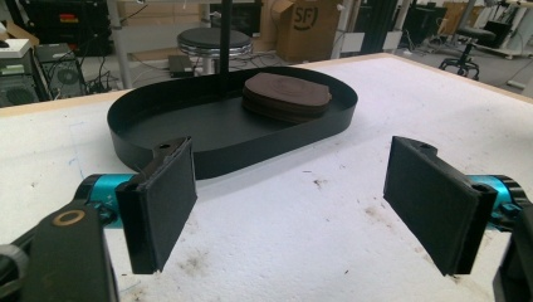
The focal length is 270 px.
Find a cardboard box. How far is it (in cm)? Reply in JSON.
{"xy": [306, 18], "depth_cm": 247.7}
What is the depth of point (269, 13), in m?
2.756
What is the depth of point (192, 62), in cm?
229.4
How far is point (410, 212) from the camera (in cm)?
9.2
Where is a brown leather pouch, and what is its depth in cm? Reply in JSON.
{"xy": [289, 98], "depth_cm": 32.3}
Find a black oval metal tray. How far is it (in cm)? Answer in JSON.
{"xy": [179, 108], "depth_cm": 33.4}
